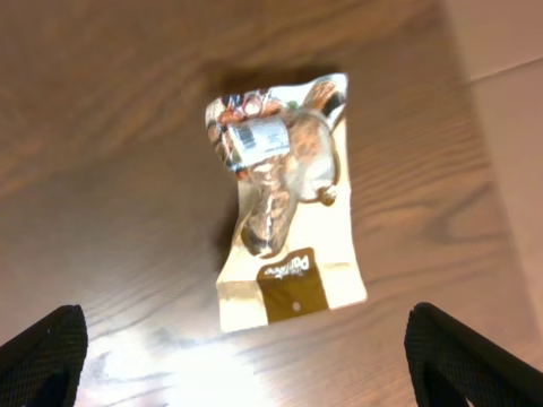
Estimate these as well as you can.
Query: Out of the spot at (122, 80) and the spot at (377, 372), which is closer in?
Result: The closer one is the spot at (122, 80).
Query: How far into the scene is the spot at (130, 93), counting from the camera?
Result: It's roughly 337 millimeters from the lens.
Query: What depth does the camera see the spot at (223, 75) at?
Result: That's 353 millimeters.
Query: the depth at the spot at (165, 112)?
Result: Roughly 346 millimeters.
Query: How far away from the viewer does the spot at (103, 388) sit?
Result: Approximately 359 millimeters.
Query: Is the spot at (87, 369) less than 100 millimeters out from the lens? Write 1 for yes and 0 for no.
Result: 0
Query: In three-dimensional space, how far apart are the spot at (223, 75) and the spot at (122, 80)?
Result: My estimate is 95 millimeters.
